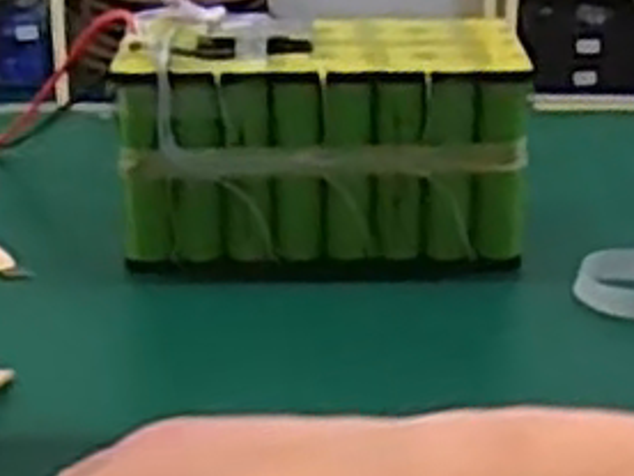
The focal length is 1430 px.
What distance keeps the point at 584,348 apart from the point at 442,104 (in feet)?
0.592

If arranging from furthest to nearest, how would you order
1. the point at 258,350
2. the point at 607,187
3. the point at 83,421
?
1. the point at 607,187
2. the point at 258,350
3. the point at 83,421

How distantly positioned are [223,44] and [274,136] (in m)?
0.069

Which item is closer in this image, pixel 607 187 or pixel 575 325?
pixel 575 325

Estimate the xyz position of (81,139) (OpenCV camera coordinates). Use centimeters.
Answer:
(-21.2, -8.9, 129.3)

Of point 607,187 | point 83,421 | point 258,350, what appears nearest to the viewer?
point 83,421

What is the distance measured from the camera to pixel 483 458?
20.8 cm

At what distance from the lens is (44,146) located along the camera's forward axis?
1260mm

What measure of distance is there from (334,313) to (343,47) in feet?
0.579

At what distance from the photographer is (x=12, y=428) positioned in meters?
0.809

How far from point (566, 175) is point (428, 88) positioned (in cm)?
24.4

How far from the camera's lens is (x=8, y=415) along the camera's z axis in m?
0.817

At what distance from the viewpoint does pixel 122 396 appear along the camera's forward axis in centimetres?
84.8

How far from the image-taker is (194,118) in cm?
93.3

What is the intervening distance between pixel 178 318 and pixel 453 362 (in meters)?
0.185

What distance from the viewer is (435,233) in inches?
38.30

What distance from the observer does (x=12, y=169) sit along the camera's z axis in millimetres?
1215

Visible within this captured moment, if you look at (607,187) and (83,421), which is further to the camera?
(607,187)

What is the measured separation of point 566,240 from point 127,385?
362mm

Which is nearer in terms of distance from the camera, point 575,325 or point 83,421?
point 83,421

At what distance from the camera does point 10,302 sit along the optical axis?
3.105 ft

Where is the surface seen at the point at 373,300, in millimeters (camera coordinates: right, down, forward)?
(38, 42, 970)

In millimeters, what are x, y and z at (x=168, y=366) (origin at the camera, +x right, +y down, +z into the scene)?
(-92, 80, 885)
